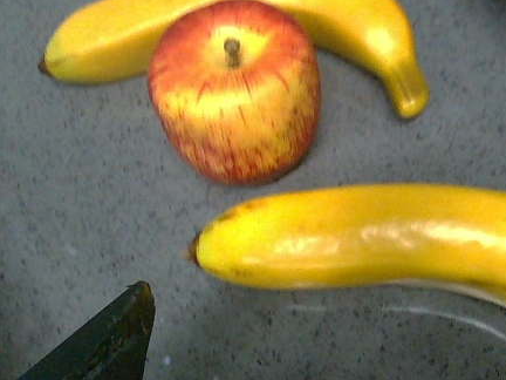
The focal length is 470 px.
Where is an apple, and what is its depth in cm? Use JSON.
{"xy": [232, 73], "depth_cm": 16.8}
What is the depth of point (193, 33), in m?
0.18
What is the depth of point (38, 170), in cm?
22.8
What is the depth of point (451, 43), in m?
0.24
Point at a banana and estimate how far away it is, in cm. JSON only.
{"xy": [351, 19], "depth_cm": 21.7}
